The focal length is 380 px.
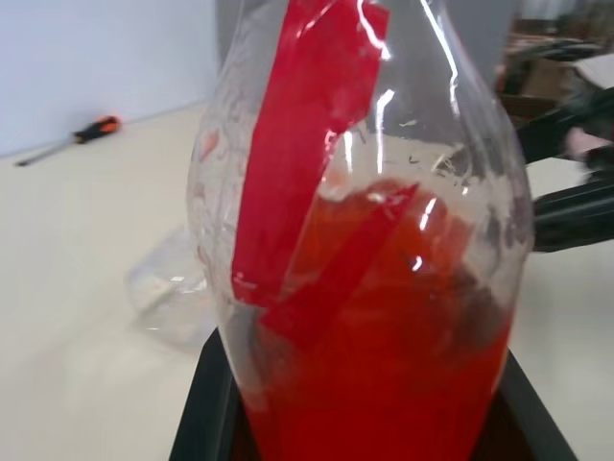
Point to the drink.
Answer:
[383,346]

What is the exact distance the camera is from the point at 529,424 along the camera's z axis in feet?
0.20

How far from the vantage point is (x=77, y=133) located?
22.51 inches

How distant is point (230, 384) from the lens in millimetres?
60

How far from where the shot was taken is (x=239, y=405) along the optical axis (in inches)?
2.37

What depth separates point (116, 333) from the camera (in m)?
0.25

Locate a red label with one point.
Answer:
(296, 144)
